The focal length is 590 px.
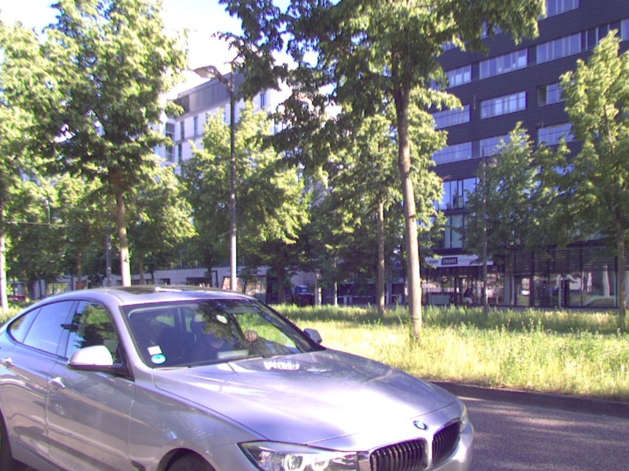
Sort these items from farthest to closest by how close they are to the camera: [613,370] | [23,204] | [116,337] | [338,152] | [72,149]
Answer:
[23,204], [72,149], [338,152], [613,370], [116,337]

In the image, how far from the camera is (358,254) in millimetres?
39889

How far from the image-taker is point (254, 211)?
3120cm

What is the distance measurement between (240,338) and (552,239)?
55.5 feet

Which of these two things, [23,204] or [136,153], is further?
[23,204]

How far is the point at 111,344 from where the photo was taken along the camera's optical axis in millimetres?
3668

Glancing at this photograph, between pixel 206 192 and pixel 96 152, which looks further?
pixel 206 192

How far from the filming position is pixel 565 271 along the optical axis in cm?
4371

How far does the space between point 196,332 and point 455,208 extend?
170 feet

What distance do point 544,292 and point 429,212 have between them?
22.2m

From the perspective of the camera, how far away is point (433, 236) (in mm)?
38096

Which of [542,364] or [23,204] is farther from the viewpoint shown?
[23,204]

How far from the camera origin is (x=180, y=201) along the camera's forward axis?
39669mm

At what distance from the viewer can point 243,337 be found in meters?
4.45

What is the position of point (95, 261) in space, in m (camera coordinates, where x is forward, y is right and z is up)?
(65.88, -23.52, -2.89)

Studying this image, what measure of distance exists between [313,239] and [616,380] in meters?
38.8

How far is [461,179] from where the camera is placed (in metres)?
50.8

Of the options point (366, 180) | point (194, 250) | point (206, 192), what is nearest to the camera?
point (366, 180)

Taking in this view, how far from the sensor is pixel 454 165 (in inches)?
2019

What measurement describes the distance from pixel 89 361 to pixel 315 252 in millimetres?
36144

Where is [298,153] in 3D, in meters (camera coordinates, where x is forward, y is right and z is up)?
(12.02, -0.29, 1.59)

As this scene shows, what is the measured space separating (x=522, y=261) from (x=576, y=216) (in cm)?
3000

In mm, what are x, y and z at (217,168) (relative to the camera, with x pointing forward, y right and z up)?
(33546, -5274, 3571)
